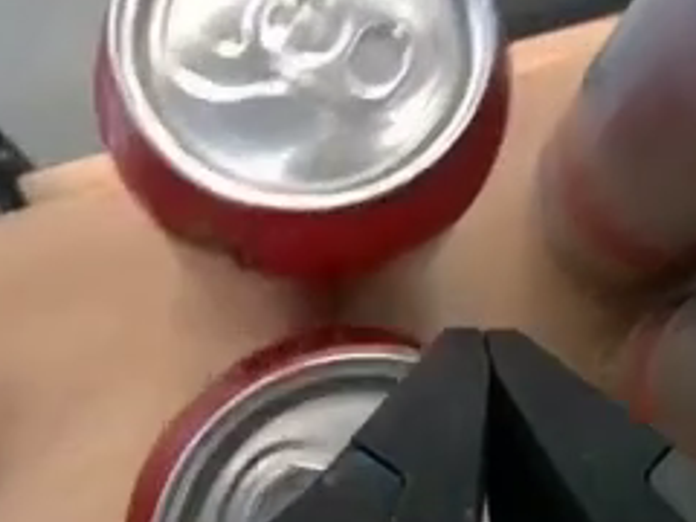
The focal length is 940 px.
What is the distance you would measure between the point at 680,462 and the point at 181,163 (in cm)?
7.6

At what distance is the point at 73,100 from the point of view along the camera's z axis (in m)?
1.30

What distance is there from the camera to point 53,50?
1.32 m

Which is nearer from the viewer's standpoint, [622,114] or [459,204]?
[459,204]

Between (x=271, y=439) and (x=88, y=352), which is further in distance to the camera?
(x=88, y=352)

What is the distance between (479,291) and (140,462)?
0.314 ft

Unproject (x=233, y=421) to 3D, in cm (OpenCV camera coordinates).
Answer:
(-1.5, 2.1, 12.8)

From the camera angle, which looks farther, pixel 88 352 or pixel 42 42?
pixel 42 42

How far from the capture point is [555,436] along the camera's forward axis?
0.252ft

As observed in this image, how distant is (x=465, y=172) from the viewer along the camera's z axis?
134 millimetres

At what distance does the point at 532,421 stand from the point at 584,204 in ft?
0.46

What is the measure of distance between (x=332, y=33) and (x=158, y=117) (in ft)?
0.09

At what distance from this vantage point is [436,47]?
13.2 cm

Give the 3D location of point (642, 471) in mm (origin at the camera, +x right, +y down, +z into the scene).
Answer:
(22, 16, 70)

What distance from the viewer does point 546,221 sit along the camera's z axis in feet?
0.80

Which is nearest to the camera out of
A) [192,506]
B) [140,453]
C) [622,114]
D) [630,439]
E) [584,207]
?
[630,439]

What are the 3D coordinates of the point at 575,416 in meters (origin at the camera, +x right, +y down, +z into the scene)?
(0.020, 0.013, 0.080)

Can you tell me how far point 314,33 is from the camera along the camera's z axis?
13.0cm

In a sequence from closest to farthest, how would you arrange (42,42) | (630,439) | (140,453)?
(630,439) → (140,453) → (42,42)

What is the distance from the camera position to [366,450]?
0.07 metres

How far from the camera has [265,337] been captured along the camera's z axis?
9.57 inches
